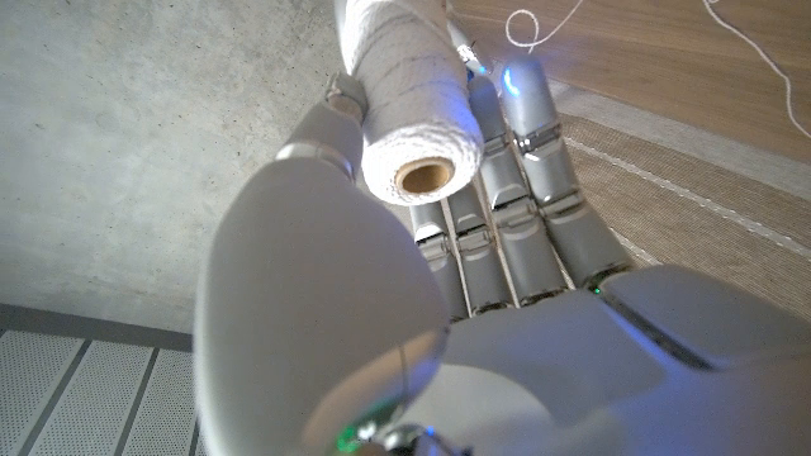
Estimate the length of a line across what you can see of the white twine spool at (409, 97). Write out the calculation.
Actual span ≈ 4.0 cm
Edge pixels: (369, 105), (465, 88)
Span in pixels = sqrt((465 - 369)^2 + (105 - 88)^2) = 97 px
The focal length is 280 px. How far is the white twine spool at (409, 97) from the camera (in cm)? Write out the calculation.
Depth = focal length * actual span / span in pixels = 280 * 4.0 / 97 = 11.5 cm
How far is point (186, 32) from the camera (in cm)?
69.8
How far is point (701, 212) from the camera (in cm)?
42.4
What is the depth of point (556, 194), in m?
0.103
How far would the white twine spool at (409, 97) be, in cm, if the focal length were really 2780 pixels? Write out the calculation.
Depth = focal length * actual span / span in pixels = 2780 * 4.0 / 97 = 114.6 cm
